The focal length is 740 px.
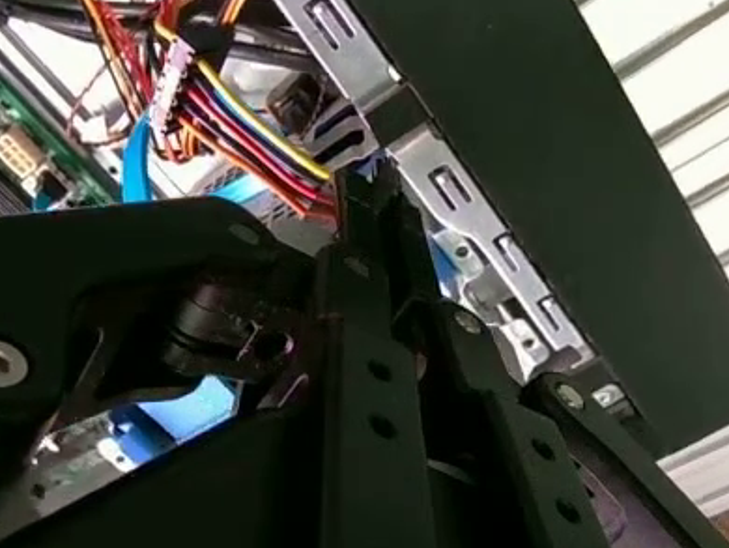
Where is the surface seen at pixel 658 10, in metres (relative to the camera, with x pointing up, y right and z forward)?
(0.115, 0.127, 0.330)

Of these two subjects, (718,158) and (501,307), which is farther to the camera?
(718,158)

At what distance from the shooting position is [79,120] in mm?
327

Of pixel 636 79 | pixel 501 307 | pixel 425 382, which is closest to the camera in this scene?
pixel 425 382

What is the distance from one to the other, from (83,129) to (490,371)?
268mm

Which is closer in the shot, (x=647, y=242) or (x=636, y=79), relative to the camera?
(x=647, y=242)

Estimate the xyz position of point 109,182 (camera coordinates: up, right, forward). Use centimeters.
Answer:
(4.3, -12.1, 34.3)

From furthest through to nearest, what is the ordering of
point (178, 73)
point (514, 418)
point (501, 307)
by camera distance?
point (501, 307) > point (178, 73) > point (514, 418)

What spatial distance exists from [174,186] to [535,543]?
0.296 metres

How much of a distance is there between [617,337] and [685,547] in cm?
9.9

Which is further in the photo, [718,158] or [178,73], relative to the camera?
[718,158]

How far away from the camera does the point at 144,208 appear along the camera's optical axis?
0.345 ft

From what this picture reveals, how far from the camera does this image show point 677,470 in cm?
46.6

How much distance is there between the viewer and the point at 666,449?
215mm

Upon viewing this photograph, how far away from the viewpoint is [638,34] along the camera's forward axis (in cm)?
33.5

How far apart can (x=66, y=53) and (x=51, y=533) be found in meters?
0.298

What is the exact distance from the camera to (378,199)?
15.7cm

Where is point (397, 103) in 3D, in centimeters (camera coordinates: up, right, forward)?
(3.8, 0.7, 16.6)

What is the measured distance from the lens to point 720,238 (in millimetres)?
391

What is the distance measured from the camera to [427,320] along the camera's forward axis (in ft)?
0.419

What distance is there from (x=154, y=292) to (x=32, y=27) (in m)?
0.262

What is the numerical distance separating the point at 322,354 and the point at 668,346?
133 millimetres

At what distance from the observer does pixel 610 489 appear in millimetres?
113
